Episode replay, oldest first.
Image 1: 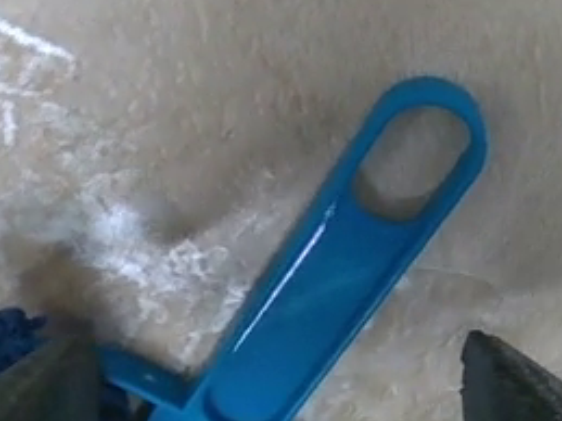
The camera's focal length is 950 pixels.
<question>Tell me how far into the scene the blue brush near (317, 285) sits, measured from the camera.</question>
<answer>15.9 cm</answer>
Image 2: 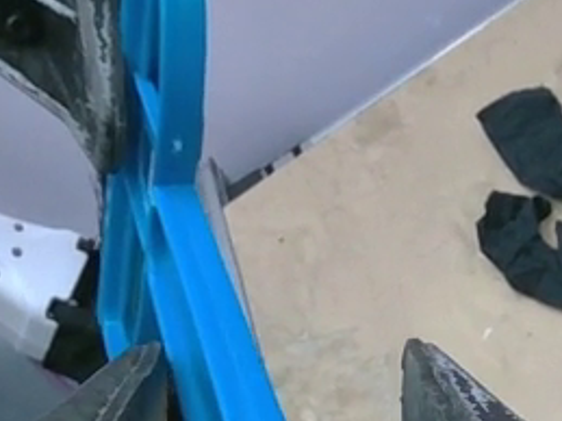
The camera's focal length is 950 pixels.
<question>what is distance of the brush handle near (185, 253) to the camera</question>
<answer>15.4 cm</answer>
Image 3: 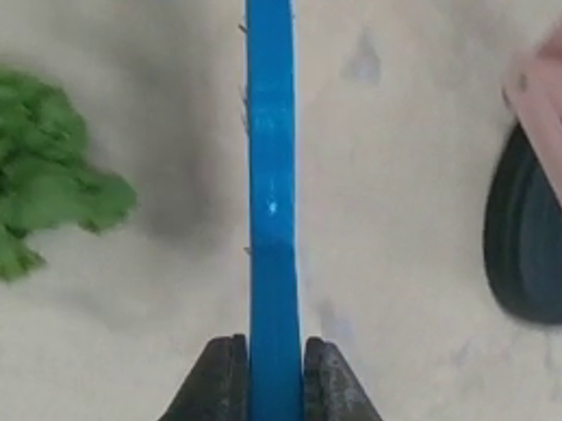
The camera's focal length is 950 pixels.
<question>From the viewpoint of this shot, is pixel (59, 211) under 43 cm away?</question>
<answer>Yes</answer>
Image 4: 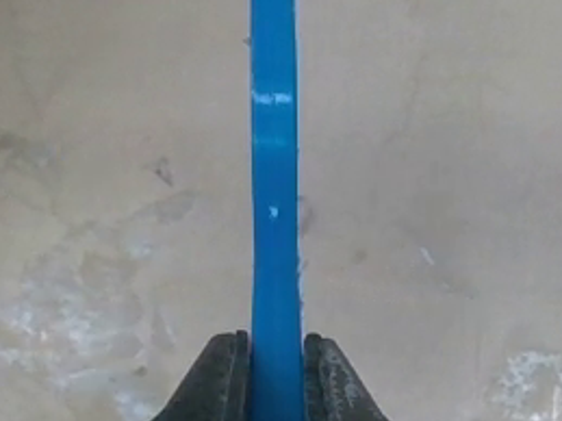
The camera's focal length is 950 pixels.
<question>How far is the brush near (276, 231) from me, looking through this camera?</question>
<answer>15.1 cm</answer>
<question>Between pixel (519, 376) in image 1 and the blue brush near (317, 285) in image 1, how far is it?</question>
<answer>4.3 cm</answer>
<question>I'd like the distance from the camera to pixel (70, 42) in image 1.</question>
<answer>14.8 cm</answer>
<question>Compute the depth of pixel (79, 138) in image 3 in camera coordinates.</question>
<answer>22.4 cm</answer>
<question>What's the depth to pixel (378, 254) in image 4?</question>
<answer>38.1 cm</answer>
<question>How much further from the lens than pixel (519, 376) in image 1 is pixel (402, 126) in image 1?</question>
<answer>2.1 cm</answer>
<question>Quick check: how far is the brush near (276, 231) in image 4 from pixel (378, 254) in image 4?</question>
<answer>23.3 cm</answer>
